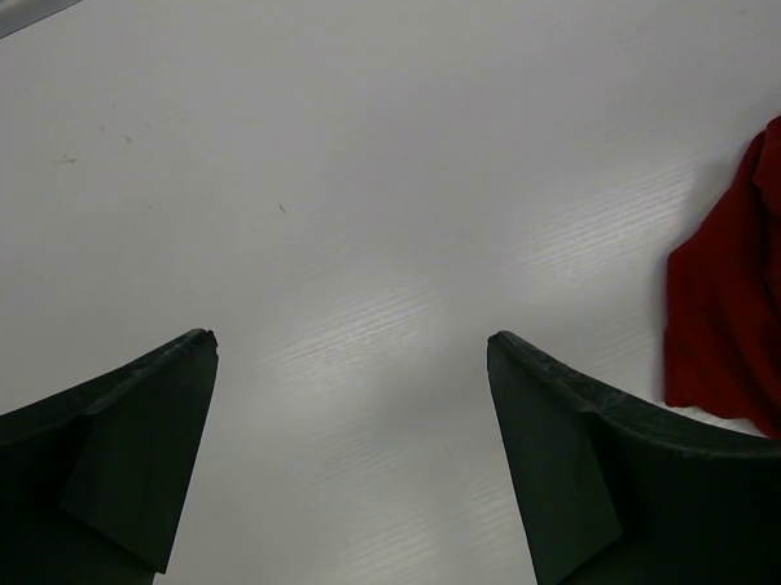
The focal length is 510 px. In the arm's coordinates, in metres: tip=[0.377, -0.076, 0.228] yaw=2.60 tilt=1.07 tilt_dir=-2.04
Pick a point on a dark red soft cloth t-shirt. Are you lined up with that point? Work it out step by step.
Dark red soft cloth t-shirt: at (722, 346)
Going straight down, the gripper lands at: (404, 358)
Offset right in the image ~ 0.198 m
Offset up in the image ~ 0.004 m
Image right, in the arm's axes = (cos(yaw), sin(yaw)) = (cos(2.60), sin(2.60)) = (-0.857, 0.516)
Image up, in the arm's axes = (-sin(yaw), cos(yaw)) = (-0.516, -0.857)
Move = offset right * image right + offset up * image up = 0.198 * (-0.857, 0.516) + 0.004 * (-0.516, -0.857) = (-0.172, 0.099) m
Target = tip + move = (0.377, -0.076) + (-0.172, 0.099) = (0.205, 0.023) m
Length of the move = sqrt((-0.172)**2 + 0.099**2) = 0.198 m
Lined up (within 0.02 m)? 0.198 >= 0.02, so no
